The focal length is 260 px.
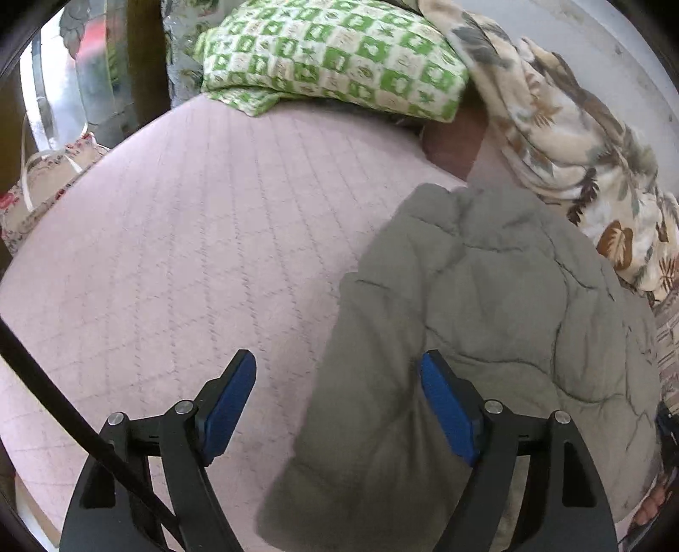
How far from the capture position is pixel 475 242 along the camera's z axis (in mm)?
171

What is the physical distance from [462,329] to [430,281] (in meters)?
0.036

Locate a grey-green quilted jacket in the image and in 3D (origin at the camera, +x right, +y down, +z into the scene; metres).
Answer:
(488, 297), at (0.087, 0.008, 0.133)

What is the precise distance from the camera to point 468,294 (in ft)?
0.451

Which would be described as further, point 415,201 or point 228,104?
point 228,104

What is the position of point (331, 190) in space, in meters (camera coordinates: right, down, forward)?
(-0.008, -0.110, 0.296)

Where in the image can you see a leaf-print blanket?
[573,149]

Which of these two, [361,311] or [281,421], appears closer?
[361,311]

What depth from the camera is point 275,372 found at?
0.176 metres

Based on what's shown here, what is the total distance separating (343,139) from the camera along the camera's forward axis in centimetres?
36.3

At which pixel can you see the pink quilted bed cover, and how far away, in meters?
(191, 234), 0.229 meters

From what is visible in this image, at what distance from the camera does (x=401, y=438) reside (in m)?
0.092

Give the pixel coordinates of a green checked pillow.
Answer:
(340, 55)

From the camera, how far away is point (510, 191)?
19.2cm

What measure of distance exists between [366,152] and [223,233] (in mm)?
247

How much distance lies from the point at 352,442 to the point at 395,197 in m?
0.293

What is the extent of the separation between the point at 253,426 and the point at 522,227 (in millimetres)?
245

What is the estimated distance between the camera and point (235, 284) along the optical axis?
0.683 ft

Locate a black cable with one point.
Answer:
[64,404]

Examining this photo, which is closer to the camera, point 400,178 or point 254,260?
point 254,260

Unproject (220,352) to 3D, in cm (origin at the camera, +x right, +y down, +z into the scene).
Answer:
(-8.7, 5.1, 17.5)

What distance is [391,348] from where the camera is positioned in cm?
11.7
